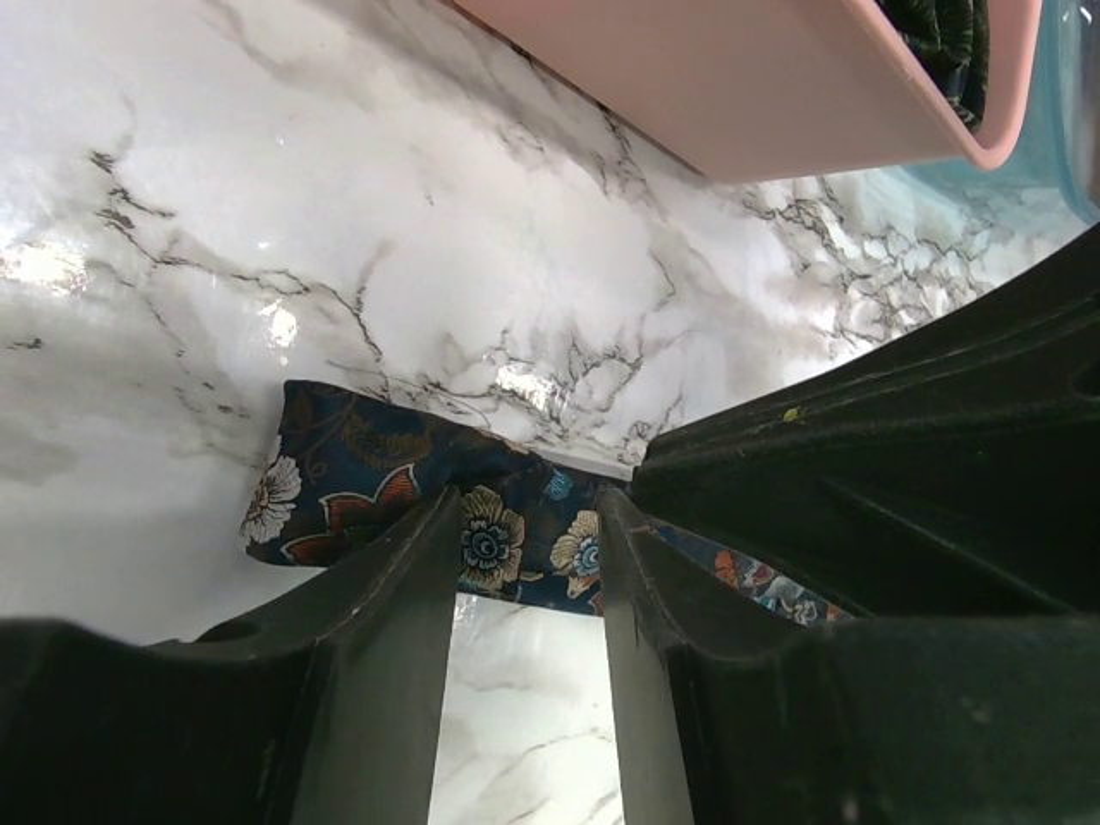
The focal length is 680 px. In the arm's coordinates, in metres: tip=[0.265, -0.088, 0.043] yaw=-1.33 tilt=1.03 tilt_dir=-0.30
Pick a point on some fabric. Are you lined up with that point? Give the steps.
Fabric: at (356, 459)
Spot straight below the gripper: (502, 500)
Gap right in the image ≈ -0.035 m
Gap up in the image ≈ 0.012 m
Image right, in the arm's axes = (cos(yaw), sin(yaw)) = (cos(-1.33), sin(-1.33)) = (0.238, -0.971)
Image up, in the arm's axes = (-sin(yaw), cos(yaw)) = (0.971, 0.238)
Move = gap right × image right + gap up × image up = -0.035 × (0.238, -0.971) + 0.012 × (0.971, 0.238) = (0.003, 0.037) m
Goal = tip + move = (0.265, -0.088) + (0.003, 0.037) = (0.268, -0.051) m
Distance to move = √(0.003² + 0.037²) = 0.037 m
Lined up (within 0.02 m)? 0.037 ≥ 0.02, so no
